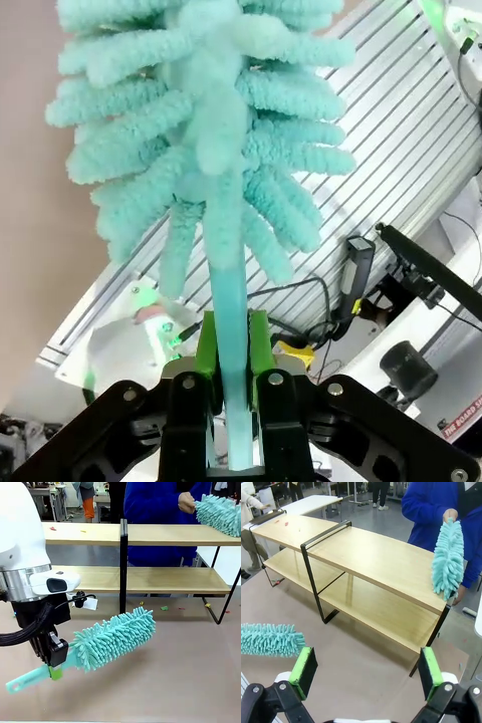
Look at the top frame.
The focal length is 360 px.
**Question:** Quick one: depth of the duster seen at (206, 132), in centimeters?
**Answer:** About 8.1 centimeters from the camera.

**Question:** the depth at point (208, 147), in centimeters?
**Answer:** Roughly 8.1 centimeters.

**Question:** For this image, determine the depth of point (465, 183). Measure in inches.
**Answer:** 25.8 inches or so.

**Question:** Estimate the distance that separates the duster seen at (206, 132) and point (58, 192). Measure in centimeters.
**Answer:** Just about 23.4 centimeters.

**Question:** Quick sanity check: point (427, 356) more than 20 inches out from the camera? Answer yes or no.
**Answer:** Yes.

